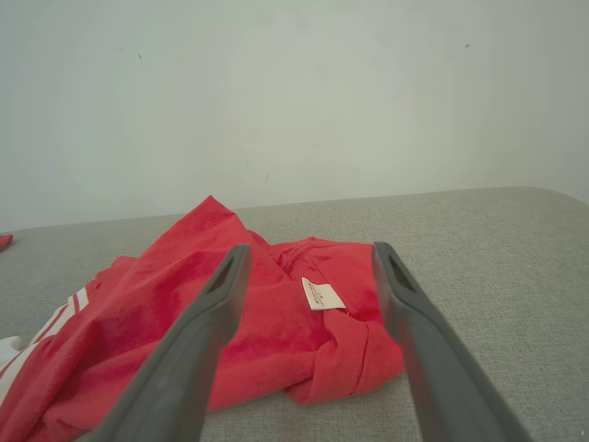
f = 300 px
Would you say the red garment at <272, 331> or the spot at <331, 18> is farther from the camera?
Answer:
The spot at <331, 18>
camera distance: the spot at <278, 320> less than the spot at <159, 382>?
Answer:
No
